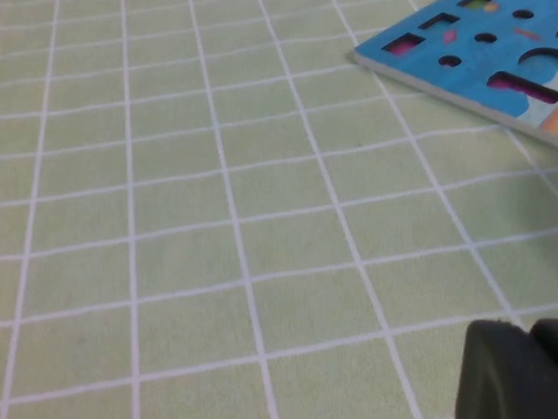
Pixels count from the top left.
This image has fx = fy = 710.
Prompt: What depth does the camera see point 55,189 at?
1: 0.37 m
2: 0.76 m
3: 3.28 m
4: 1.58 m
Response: 1

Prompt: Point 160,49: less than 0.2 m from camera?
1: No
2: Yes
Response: 1

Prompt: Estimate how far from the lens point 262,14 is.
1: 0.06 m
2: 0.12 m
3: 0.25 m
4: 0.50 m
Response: 4

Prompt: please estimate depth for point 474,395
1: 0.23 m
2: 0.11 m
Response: 2

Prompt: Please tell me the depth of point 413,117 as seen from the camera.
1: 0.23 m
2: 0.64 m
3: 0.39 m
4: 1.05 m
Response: 3

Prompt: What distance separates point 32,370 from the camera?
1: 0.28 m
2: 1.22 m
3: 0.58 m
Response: 1

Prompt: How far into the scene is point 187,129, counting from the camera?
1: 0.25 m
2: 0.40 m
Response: 2

